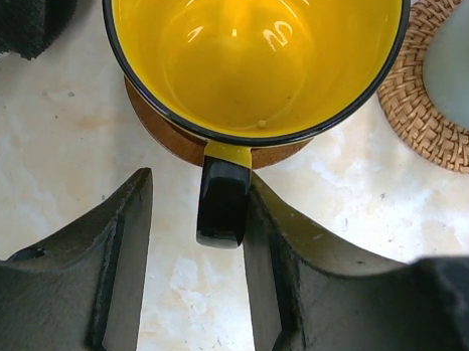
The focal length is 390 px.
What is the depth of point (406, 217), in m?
0.196
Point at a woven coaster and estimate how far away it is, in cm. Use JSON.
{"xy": [440, 140], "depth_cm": 19.3}
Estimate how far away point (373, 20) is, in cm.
12.3
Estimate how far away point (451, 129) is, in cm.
19.4
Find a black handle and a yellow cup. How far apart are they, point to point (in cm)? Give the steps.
Black handle: at (222, 210), depth ≈ 12.0 cm
Yellow cup: at (256, 4), depth ≈ 17.9 cm
Gap in the image plane ≈ 8.4 cm
Depth gap = 17.9 - 12.0 = 5.9 cm
Distance = √(gap in the image plane² + depth gap²) = √(8.4² + 5.9²) = 10.3 cm
